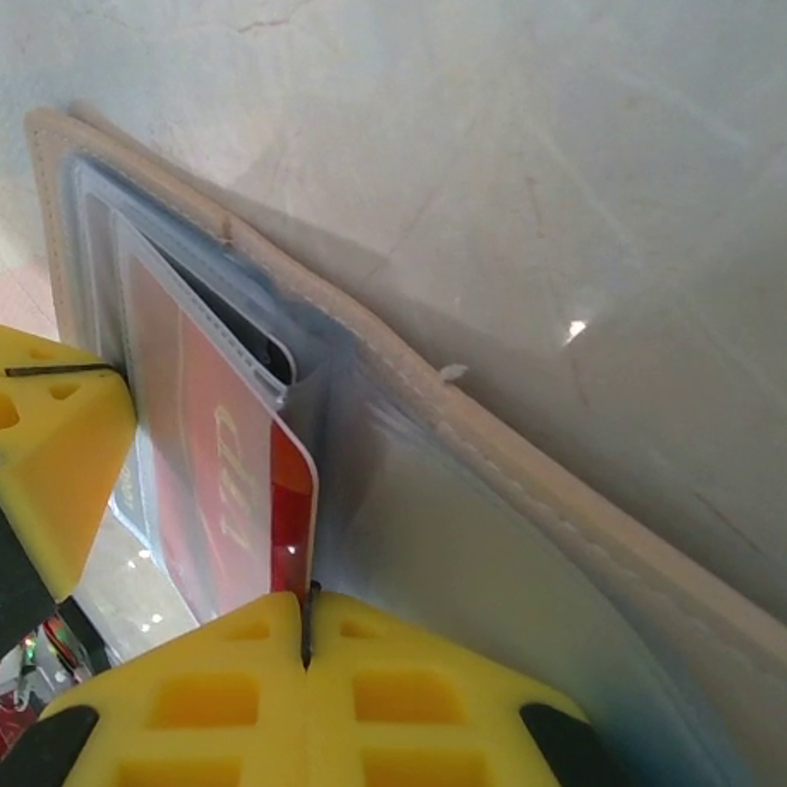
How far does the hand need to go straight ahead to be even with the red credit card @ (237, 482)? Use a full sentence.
Moving straight along its axis, the tool tip reaches the level of the red credit card @ (237, 482) after 1.0 cm.
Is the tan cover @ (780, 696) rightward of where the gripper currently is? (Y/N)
Y
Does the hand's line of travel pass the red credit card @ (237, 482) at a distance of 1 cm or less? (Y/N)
N
